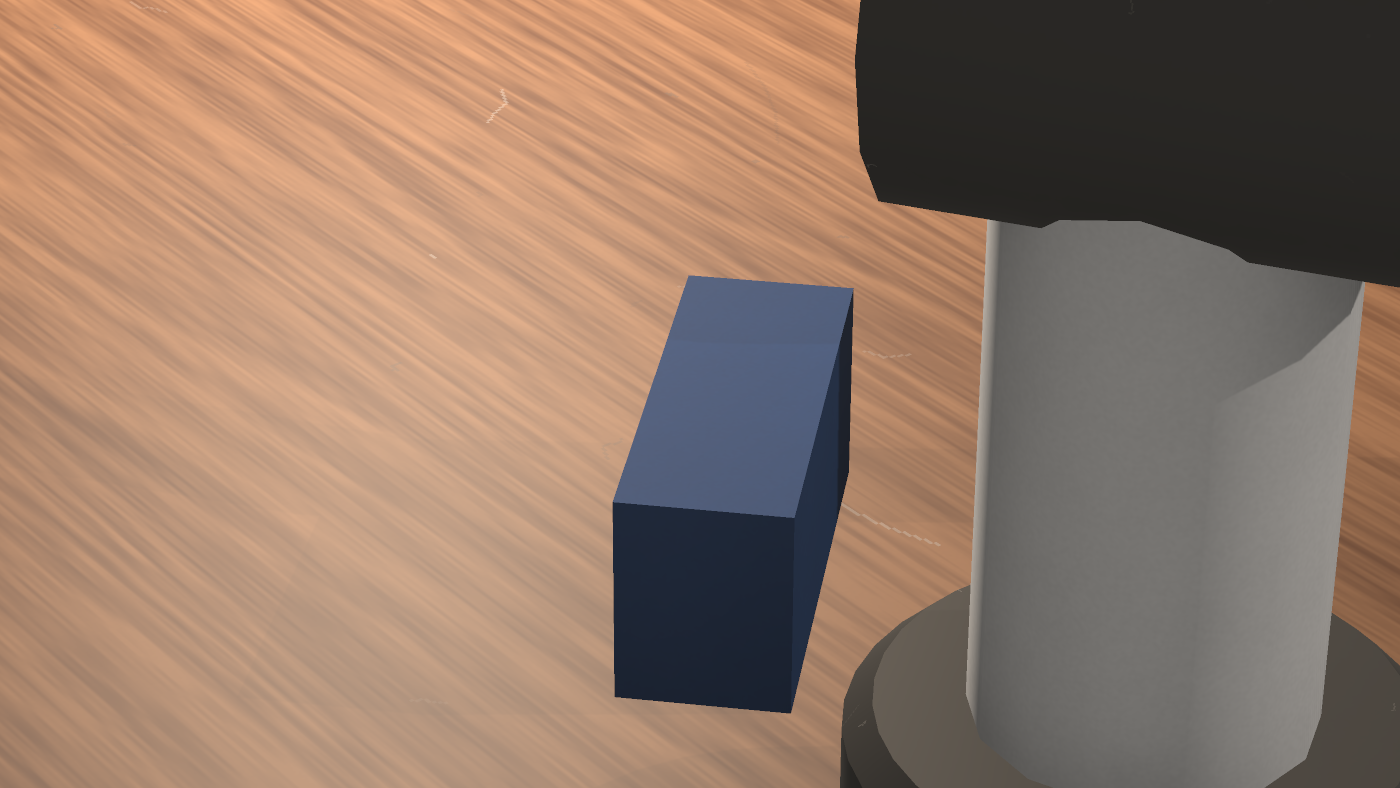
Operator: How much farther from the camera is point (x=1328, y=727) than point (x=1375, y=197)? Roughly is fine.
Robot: 8 centimeters
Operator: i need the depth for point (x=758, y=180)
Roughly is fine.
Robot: 73 centimeters
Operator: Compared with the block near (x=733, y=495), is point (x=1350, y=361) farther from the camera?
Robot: No
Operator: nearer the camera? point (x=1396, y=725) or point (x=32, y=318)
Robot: Point (x=1396, y=725)
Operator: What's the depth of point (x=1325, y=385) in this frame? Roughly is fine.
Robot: 48 centimeters
